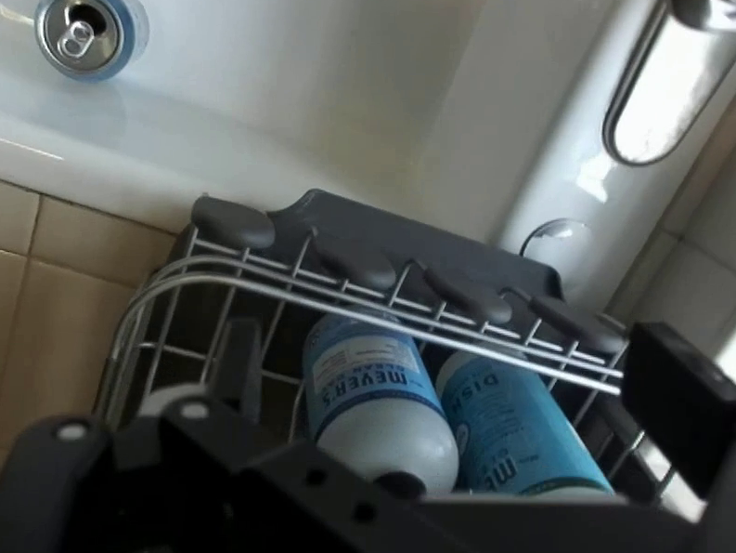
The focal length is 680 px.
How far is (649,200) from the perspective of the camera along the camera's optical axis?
0.465 metres

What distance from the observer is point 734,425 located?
129 millimetres

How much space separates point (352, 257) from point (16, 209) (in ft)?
0.752

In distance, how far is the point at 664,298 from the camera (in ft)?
1.552

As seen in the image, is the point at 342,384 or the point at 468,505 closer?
the point at 468,505

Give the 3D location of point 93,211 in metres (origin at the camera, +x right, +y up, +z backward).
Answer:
(-0.171, 0.040, -0.411)

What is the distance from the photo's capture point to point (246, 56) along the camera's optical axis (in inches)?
22.50

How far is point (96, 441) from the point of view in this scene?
0.104m

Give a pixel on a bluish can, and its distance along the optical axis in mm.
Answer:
(83, 29), 435 mm

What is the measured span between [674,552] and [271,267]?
31.8cm

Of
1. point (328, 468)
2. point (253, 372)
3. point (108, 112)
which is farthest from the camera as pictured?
point (108, 112)

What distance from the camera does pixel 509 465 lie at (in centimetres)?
33.3

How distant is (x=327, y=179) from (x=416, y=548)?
19.07 inches

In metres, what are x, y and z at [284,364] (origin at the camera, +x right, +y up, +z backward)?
(-0.052, -0.055, -0.420)

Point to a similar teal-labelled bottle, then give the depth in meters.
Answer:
(515,424), 0.355 meters

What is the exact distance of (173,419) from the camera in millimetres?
111

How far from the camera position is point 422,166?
0.632 meters

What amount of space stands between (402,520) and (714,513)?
0.131 feet

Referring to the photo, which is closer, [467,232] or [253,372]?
[253,372]
